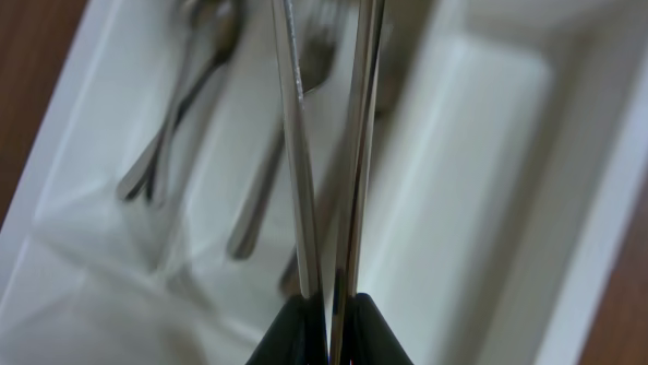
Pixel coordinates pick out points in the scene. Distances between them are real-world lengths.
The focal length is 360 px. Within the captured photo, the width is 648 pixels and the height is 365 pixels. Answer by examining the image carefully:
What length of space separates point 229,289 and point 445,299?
5.63 inches

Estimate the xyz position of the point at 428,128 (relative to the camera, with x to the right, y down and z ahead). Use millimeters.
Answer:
(67, -34, 225)

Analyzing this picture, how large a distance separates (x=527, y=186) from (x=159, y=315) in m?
0.262

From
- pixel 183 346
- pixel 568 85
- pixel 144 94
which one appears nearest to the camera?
pixel 568 85

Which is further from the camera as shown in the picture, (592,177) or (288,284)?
(288,284)

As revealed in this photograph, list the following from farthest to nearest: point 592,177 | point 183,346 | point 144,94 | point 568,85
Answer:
point 144,94, point 183,346, point 568,85, point 592,177

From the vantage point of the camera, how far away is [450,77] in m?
0.226

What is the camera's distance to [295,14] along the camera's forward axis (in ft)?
0.825

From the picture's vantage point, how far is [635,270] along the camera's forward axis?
195 millimetres

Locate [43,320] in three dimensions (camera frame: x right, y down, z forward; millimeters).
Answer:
(-200, 98, 254)

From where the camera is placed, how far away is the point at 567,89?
0.682 feet

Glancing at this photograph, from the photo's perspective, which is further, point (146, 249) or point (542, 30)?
point (146, 249)

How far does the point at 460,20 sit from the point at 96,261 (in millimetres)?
278

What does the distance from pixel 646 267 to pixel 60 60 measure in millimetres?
451

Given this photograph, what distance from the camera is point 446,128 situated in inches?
8.81

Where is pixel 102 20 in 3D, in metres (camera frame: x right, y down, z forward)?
(-0.146, -0.107, 0.237)

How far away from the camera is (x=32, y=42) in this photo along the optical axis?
1.039 ft

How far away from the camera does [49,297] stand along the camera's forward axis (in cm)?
25.7

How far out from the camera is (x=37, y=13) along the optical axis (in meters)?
0.319

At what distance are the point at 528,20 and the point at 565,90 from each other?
0.159 ft

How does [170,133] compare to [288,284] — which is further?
[170,133]

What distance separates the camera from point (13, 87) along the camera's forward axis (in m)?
0.316

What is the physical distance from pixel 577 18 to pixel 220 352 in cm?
30.6
